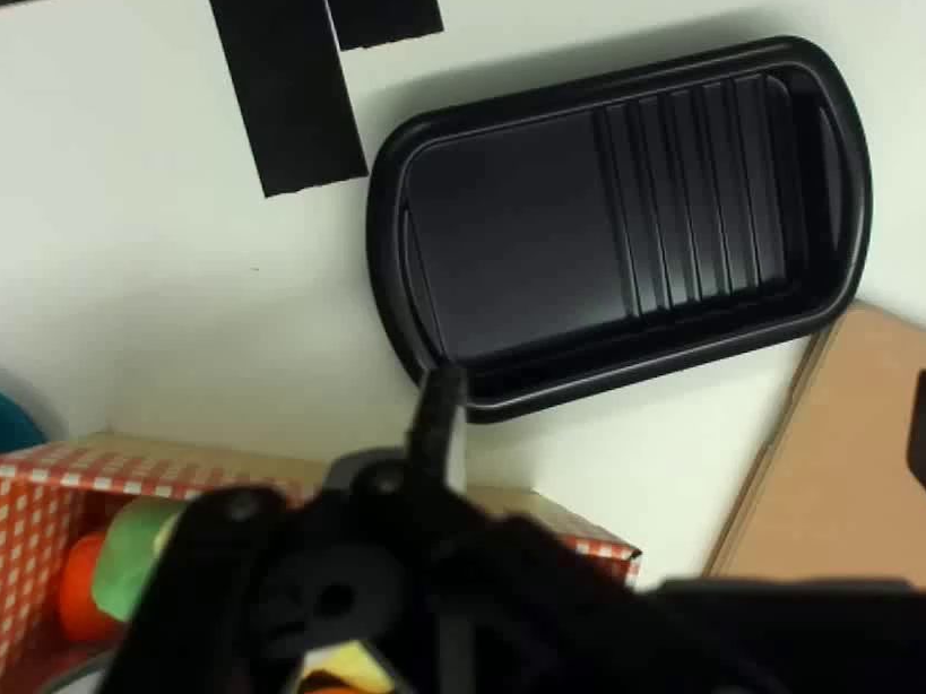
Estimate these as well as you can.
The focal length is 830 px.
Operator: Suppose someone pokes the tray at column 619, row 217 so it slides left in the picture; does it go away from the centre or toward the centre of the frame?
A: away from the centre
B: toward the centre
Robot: B
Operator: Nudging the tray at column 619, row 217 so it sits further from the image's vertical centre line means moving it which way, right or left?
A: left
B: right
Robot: B
